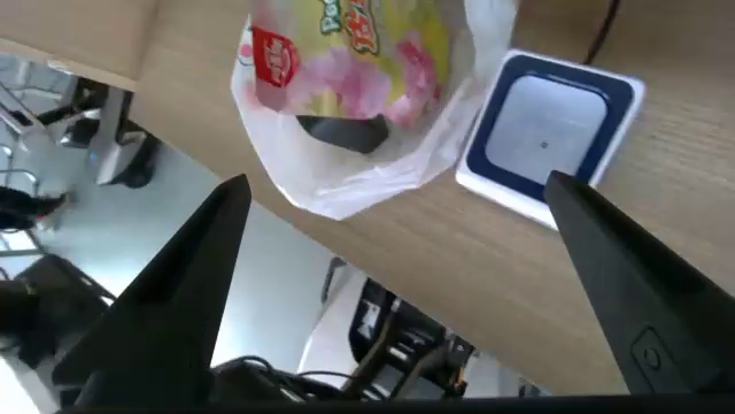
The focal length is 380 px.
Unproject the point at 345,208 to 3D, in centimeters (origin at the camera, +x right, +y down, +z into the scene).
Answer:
(-2.1, 0.4, 37.3)

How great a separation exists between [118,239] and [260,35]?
2.08 meters

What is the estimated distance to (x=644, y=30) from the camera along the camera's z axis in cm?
27.8

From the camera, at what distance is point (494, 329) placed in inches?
12.39

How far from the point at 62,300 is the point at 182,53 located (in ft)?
1.22

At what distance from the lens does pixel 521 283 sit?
30.7 cm

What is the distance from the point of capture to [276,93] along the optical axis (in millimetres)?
263

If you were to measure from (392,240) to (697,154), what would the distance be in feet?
0.79

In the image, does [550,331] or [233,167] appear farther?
[233,167]

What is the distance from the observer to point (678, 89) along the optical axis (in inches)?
10.50

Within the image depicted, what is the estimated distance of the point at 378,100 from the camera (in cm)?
29.1

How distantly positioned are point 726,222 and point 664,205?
0.04 m

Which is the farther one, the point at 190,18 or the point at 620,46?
the point at 190,18

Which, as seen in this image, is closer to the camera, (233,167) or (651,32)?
(651,32)

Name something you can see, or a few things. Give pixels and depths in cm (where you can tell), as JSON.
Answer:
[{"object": "scanner", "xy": [551, 131]}, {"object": "shopping bag", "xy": [343, 183], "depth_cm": 32.9}]

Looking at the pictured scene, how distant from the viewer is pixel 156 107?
1.806ft

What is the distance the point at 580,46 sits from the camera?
0.977 feet

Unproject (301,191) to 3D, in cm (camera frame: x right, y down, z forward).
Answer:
(-5.7, -1.2, 33.4)
